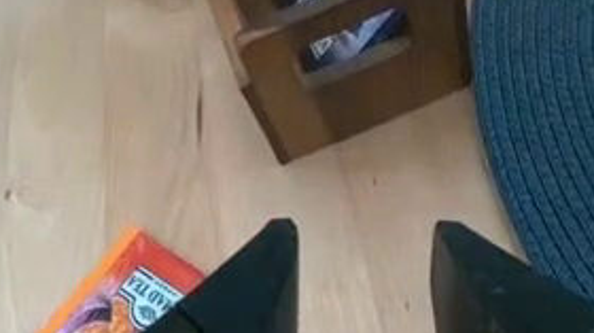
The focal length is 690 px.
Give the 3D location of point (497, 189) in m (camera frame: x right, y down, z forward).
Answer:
(0.068, 0.008, 0.233)

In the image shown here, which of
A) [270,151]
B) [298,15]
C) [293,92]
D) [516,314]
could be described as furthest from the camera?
[270,151]

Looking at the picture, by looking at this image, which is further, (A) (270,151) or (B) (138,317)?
(A) (270,151)

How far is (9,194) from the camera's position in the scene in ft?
0.96

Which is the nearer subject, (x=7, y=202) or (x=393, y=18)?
(x=393, y=18)

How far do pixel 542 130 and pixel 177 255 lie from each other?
136 millimetres

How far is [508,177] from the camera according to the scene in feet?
0.75

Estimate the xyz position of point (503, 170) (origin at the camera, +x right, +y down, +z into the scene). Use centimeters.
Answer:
(6.9, 0.1, 23.0)

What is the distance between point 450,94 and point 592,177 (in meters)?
0.06

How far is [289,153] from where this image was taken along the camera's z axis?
0.846 feet

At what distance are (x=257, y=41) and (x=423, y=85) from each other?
0.07 meters

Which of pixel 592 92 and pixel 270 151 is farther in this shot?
pixel 270 151

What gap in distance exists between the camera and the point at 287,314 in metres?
0.09

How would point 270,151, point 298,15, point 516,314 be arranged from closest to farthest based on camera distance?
1. point 516,314
2. point 298,15
3. point 270,151

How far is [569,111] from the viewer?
23.9 centimetres

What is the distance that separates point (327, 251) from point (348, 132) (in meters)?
0.05

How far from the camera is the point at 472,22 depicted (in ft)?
0.88

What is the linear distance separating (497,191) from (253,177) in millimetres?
89

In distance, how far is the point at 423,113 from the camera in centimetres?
25.7

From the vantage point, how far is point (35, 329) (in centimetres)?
25.3

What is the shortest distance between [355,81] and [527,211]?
2.80 inches

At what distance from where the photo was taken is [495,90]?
0.817 feet

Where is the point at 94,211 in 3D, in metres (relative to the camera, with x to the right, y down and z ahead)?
(-0.080, 0.017, 0.275)
